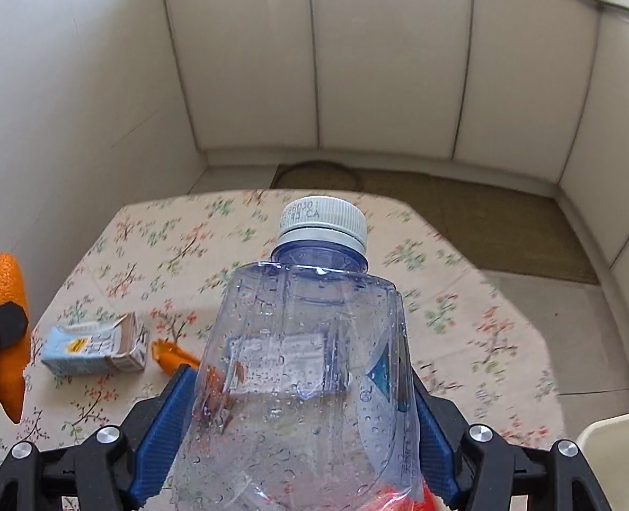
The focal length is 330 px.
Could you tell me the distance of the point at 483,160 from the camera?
87.3cm

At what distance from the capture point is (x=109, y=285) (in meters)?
0.347

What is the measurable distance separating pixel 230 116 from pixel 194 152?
0.181m

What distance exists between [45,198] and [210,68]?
58.7 cm

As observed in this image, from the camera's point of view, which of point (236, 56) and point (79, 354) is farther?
point (236, 56)

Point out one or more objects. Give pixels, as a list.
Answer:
- clear plastic bottle (301, 370)

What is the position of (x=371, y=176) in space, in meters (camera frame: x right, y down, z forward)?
(0.174, -0.243, 0.976)

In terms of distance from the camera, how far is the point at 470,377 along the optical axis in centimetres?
25.8

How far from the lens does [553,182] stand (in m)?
0.854

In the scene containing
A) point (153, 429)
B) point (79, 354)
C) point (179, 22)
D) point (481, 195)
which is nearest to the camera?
point (153, 429)

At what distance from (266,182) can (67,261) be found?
62.4cm

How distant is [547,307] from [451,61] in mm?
650

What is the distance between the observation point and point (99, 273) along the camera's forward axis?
1.207 ft

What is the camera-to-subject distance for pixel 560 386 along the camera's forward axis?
0.477 metres

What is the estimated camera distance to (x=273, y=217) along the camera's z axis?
1.335ft

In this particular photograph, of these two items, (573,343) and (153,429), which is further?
(573,343)

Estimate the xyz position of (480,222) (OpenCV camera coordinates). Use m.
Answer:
(0.460, -0.098, 0.820)

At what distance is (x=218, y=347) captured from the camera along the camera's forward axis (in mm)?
93
